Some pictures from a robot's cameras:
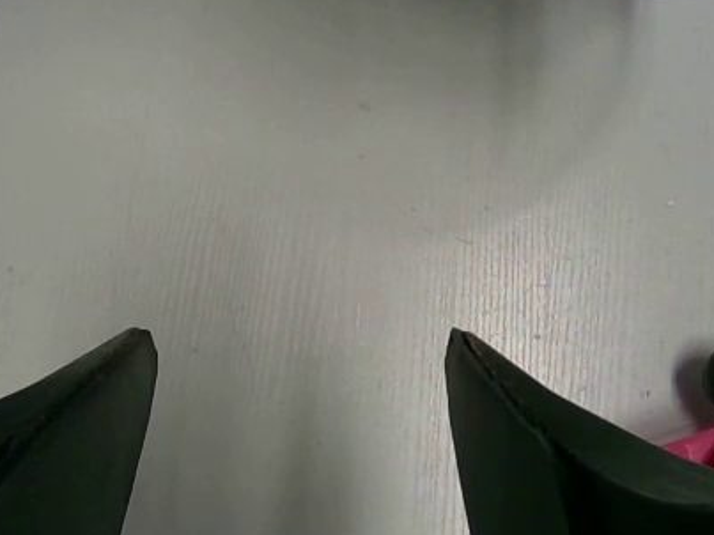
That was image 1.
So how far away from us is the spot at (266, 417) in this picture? 31.5cm
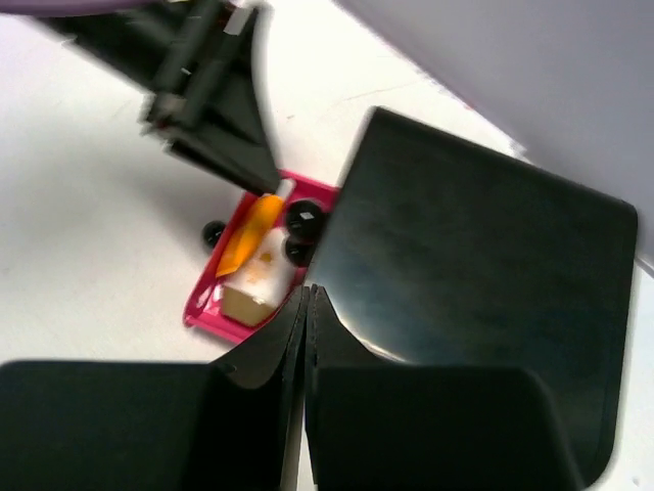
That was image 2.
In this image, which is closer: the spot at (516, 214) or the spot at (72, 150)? the spot at (516, 214)
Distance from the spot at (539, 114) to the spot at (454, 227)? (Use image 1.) 7.1cm
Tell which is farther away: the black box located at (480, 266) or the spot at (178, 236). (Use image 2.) the spot at (178, 236)
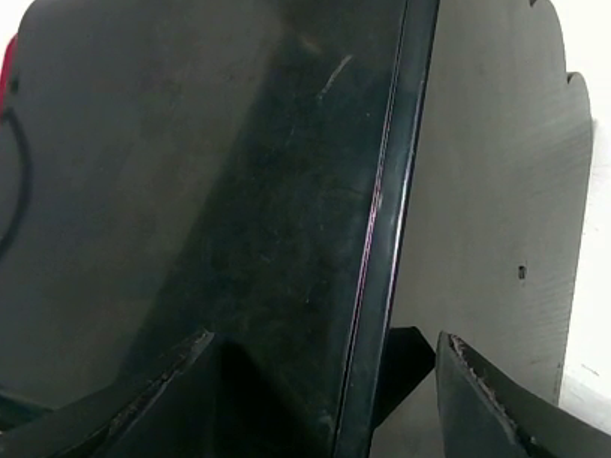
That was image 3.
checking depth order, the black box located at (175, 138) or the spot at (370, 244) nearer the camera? the spot at (370, 244)
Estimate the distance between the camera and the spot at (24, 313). 20.4cm
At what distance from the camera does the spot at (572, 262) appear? 26.3cm
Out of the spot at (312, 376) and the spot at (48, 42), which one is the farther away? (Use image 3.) the spot at (48, 42)
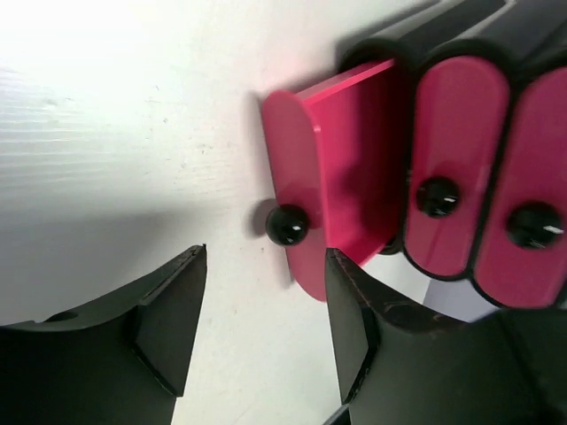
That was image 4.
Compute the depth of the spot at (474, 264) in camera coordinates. 26.8cm
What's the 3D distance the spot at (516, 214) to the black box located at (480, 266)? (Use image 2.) 4.4cm
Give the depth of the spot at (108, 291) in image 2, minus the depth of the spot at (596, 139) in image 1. 5.3cm
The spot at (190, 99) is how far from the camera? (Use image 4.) 18.5cm
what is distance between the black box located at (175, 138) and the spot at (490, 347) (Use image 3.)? 11.4cm
